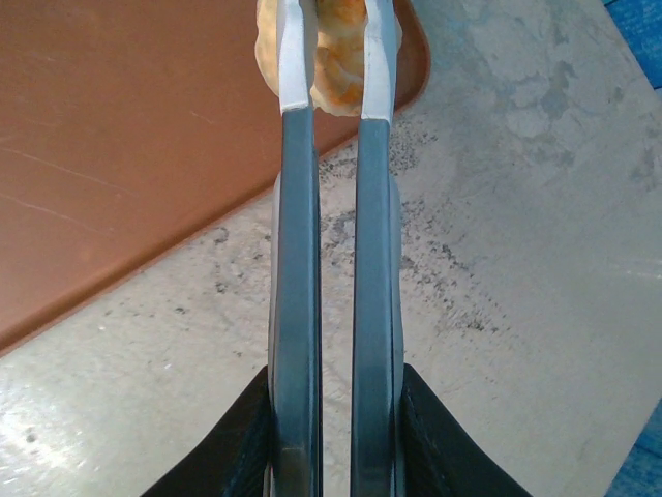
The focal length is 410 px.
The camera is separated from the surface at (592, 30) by 33.2 centimeters.
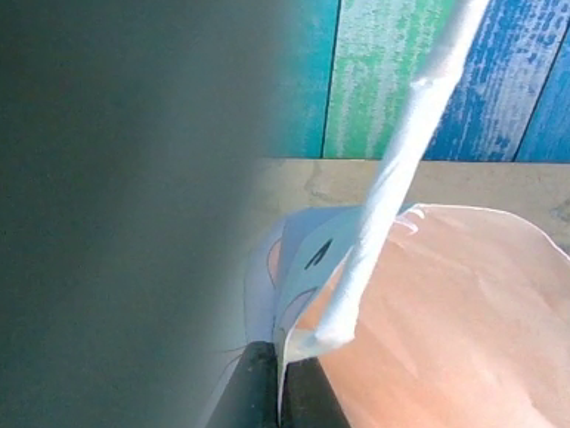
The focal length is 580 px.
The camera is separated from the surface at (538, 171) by 53.8 centimeters.
